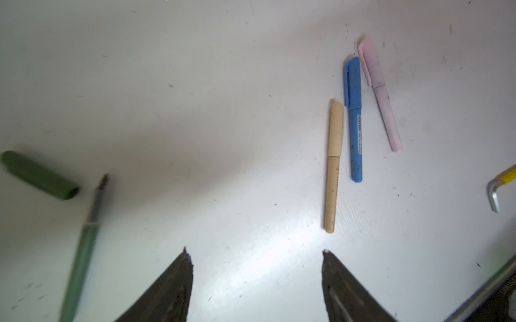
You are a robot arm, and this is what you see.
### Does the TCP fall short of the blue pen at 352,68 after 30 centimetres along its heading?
Nope.

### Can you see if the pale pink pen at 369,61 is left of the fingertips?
Nope.

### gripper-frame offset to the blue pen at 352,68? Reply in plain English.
The TCP reaches the blue pen at 352,68 after a tool-frame translation of 11.4 centimetres right, 8.3 centimetres up and 17.0 centimetres forward.

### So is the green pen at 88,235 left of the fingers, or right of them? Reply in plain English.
In the photo, the green pen at 88,235 is found to the left of the gripper.

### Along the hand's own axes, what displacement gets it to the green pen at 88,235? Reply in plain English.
The hand-frame displacement from the fingertips to the green pen at 88,235 is 14.4 centimetres left, 3.6 centimetres down and 5.2 centimetres forward.

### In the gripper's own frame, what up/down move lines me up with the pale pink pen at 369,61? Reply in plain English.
In the end effector's frame, the vertical correction needed to align with the pale pink pen at 369,61 is 9.1 centimetres up.

